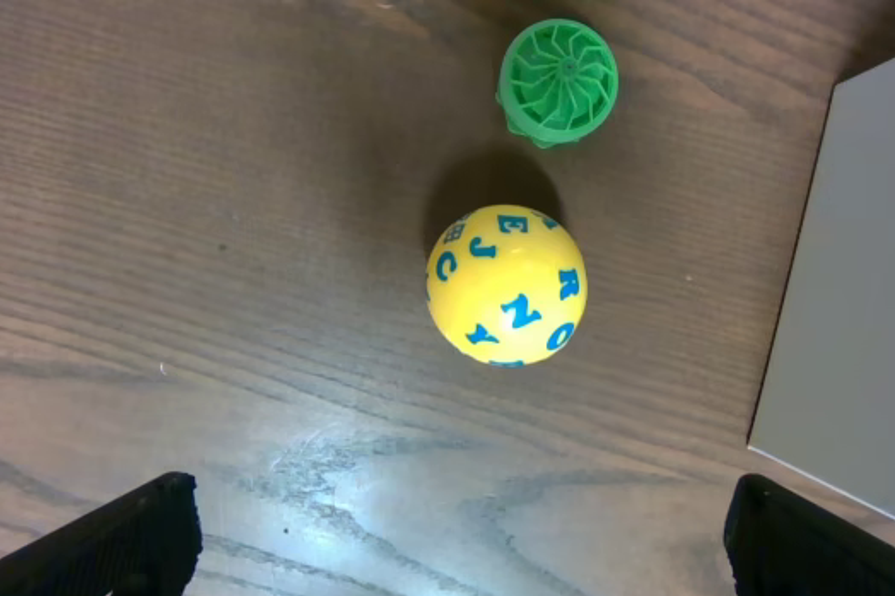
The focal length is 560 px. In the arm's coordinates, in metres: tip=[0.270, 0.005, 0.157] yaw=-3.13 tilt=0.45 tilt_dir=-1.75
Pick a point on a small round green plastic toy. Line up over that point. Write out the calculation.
Small round green plastic toy: at (559, 70)
Spot straight below the gripper: (420, 374)
Gap right in the image ≈ 0.057 m
Gap up in the image ≈ 0.133 m
Image right, in the arm's axes = (cos(yaw), sin(yaw)) = (cos(-3.13), sin(-3.13)) = (-1.000, -0.012)
Image up, in the arm's axes = (-sin(yaw), cos(yaw)) = (0.012, -1.000)
Move = gap right × image right + gap up × image up = 0.057 × (-1.000, -0.012) + 0.133 × (0.012, -1.000) = (-0.055, -0.134) m
Target = tip + move = (0.270, 0.005) + (-0.055, -0.134) = (0.215, -0.129) m
Distance to move = √((-0.055)² + (-0.134)²) = 0.145 m
Lined up already (within 0.02 m)? 0.145 ≥ 0.02, so no
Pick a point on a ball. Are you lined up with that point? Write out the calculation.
Ball: at (506, 262)
Spot straight below the gripper: (420, 374)
Gap right in the image ≈ 0.029 m
Gap up in the image ≈ 0.050 m
Image right, in the arm's axes = (cos(yaw), sin(yaw)) = (cos(-3.13), sin(-3.13)) = (-1.000, -0.012)
Image up, in the arm's axes = (-sin(yaw), cos(yaw)) = (0.012, -1.000)
Move = gap right × image right + gap up × image up = 0.029 × (-1.000, -0.012) + 0.050 × (0.012, -1.000) = (-0.028, -0.050) m
Target = tip + move = (0.270, 0.005) + (-0.028, -0.050) = (0.242, -0.045) m
Distance to move = √((-0.028)² + (-0.050)²) = 0.057 m
Lined up (within 0.02 m)? 0.057 ≥ 0.02, so no
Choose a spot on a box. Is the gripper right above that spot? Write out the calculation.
Box: at (866, 395)
Spot straight below the gripper: (420, 374)
Gap right in the image ≈ 0.168 m
Gap up in the image ≈ 0.001 m
Image right, in the arm's axes = (cos(yaw), sin(yaw)) = (cos(-3.13), sin(-3.13)) = (-1.000, -0.012)
Image up, in the arm's axes = (-sin(yaw), cos(yaw)) = (0.012, -1.000)
Move = gap right × image right + gap up × image up = 0.168 × (-1.000, -0.012) + 0.001 × (0.012, -1.000) = (-0.168, -0.003) m
Target = tip + move = (0.270, 0.005) + (-0.168, -0.003) = (0.102, 0.002) m
Distance to move = √((-0.168)² + (-0.003)²) = 0.168 m
Lined up (within 0.02 m)? 0.168 ≥ 0.02, so no
